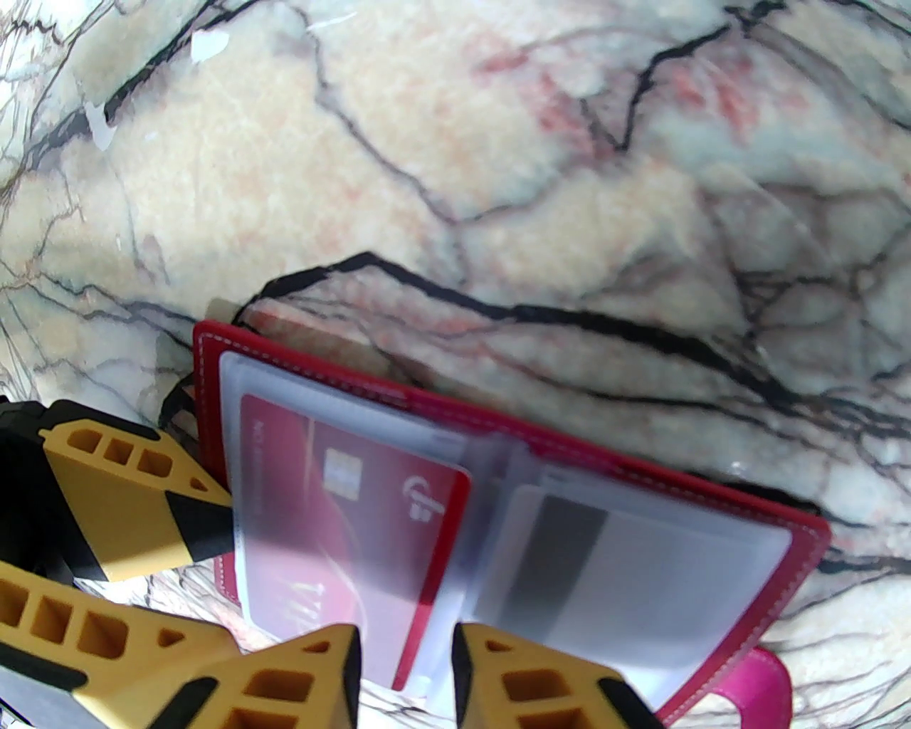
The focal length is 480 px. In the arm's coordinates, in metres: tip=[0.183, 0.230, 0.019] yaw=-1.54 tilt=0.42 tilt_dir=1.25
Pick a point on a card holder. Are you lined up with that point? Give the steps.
Card holder: pixel (455, 420)
Going straight down, the gripper lands at: (438, 577)
Offset right in the image ≈ 0.001 m
Offset up in the image ≈ 0.037 m
Image right, in the arm's axes = (cos(yaw), sin(yaw)) = (cos(-1.54), sin(-1.54)) = (0.031, -1.000)
Image up, in the arm's axes = (-sin(yaw), cos(yaw)) = (1.000, 0.031)
Move = offset right × image right + offset up × image up = 0.001 × (0.031, -1.000) + 0.037 × (1.000, 0.031) = (0.037, 0.000) m
Goal = tip + move = (0.183, 0.230) + (0.037, 0.000) = (0.220, 0.230) m
Distance to move = √(0.037² + 0.000²) = 0.037 m
Lined up (within 0.02 m)? 0.037 ≥ 0.02, so no
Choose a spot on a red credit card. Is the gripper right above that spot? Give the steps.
Red credit card: pixel (341, 527)
Going straight down, the gripper lands at: (438, 577)
Offset right in the image ≈ -0.024 m
Offset up in the image ≈ 0.008 m
Image right, in the arm's axes = (cos(yaw), sin(yaw)) = (cos(-1.54), sin(-1.54)) = (0.031, -1.000)
Image up, in the arm's axes = (-sin(yaw), cos(yaw)) = (1.000, 0.031)
Move = offset right × image right + offset up × image up = -0.024 × (0.031, -1.000) + 0.008 × (1.000, 0.031) = (0.007, 0.024) m
Goal = tip + move = (0.183, 0.230) + (0.007, 0.024) = (0.190, 0.254) m
Distance to move = √(0.007² + 0.024²) = 0.025 m
Lined up (within 0.02 m)? 0.025 ≥ 0.02, so no
